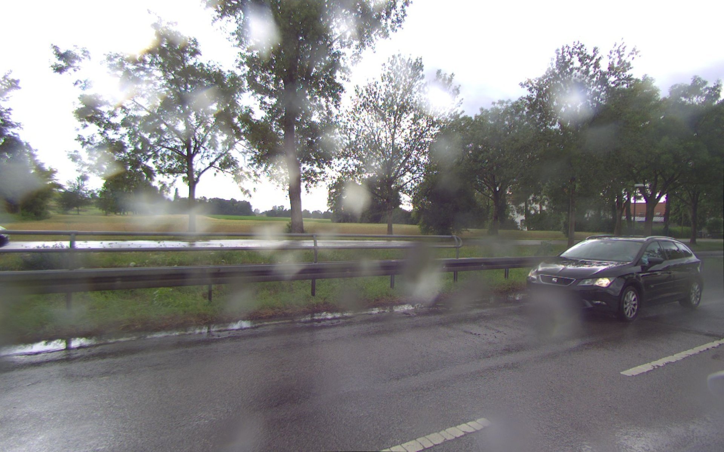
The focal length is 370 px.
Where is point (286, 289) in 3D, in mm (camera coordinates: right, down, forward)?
(-1763, 1322, 8407)

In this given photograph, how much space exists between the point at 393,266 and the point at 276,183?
19525mm

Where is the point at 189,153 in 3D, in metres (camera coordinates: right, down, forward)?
(-9.99, -4.16, 21.20)

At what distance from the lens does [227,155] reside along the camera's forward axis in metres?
21.7

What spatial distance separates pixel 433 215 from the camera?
112ft

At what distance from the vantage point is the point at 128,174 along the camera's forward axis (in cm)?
2198

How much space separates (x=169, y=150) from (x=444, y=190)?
22.1 metres

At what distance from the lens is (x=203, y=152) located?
21186 millimetres

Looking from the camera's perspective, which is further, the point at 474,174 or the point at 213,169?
the point at 474,174

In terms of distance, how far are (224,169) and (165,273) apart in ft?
57.2

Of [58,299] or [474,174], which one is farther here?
[474,174]

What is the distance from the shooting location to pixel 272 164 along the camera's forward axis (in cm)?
2590

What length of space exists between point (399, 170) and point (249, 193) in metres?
14.7

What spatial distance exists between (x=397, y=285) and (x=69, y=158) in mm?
16788

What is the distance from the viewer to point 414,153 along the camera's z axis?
30474 mm

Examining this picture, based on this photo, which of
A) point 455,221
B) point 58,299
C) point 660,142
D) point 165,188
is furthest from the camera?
point 455,221

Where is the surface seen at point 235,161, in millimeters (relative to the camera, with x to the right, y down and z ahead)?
(-7574, -3801, 21718)

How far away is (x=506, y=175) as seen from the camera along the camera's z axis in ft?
86.2

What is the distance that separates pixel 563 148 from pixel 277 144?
18.1m

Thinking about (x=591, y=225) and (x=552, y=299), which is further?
(x=591, y=225)

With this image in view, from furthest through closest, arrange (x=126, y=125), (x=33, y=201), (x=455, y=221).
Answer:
1. (x=33, y=201)
2. (x=455, y=221)
3. (x=126, y=125)

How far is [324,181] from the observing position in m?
26.9

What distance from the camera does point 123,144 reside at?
1783 cm
